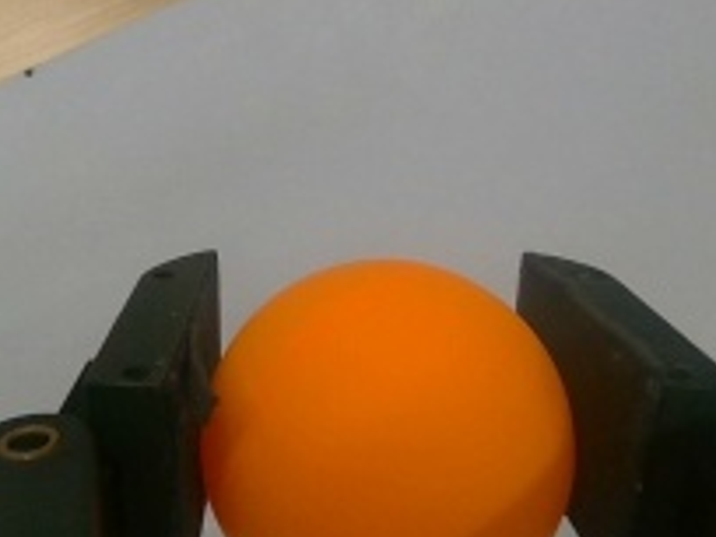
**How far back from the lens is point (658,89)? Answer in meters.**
0.238

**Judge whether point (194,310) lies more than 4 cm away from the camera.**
yes

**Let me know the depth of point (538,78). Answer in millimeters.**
236

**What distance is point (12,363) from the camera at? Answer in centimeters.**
17.2

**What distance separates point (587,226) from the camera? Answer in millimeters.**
207

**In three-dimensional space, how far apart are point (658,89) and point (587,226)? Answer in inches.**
2.3

